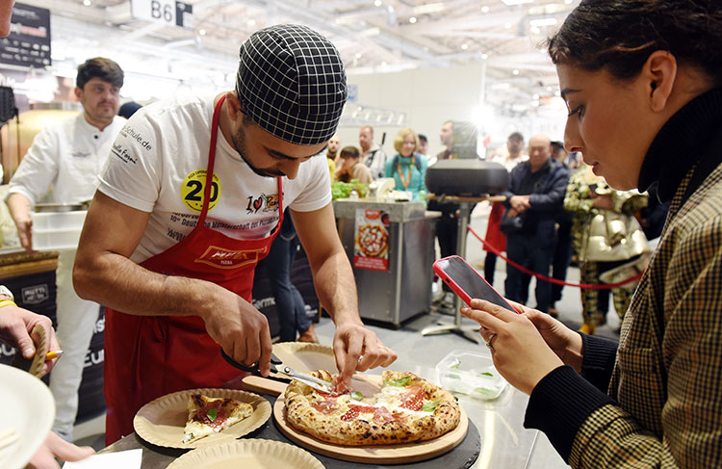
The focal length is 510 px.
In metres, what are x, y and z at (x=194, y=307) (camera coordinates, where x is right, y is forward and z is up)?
(-0.38, 1.17, -0.17)

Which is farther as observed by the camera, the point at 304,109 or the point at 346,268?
the point at 346,268

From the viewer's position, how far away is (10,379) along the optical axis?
623 millimetres

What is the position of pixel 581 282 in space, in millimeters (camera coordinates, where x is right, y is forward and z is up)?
(1975, 4594, -430)

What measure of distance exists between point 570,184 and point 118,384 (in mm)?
4027

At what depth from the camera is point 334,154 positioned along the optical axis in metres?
5.92

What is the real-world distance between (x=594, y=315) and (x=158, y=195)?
4104 mm

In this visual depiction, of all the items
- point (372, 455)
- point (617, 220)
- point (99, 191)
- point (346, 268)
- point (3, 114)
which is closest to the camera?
point (372, 455)

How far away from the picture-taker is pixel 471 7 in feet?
38.7

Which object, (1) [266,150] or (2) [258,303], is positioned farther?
(2) [258,303]

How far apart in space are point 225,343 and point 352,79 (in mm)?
13029

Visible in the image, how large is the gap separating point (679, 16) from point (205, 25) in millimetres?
14626

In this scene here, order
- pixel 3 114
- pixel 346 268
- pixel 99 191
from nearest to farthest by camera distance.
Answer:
1. pixel 99 191
2. pixel 346 268
3. pixel 3 114

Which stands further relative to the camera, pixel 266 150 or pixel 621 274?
pixel 621 274

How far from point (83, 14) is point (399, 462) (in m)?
13.6

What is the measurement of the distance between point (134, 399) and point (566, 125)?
1.25 meters

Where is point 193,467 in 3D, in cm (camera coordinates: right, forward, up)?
(-30, 91, -41)

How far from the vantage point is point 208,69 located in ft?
56.6

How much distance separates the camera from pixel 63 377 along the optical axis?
2639mm

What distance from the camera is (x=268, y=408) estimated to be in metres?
1.16

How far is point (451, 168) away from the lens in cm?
400

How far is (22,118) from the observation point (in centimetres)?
442

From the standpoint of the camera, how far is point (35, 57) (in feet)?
15.6
